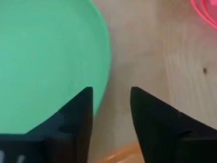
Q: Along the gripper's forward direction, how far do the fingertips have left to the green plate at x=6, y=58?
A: Close to 4.2 inches.
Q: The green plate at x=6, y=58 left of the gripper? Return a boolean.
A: true
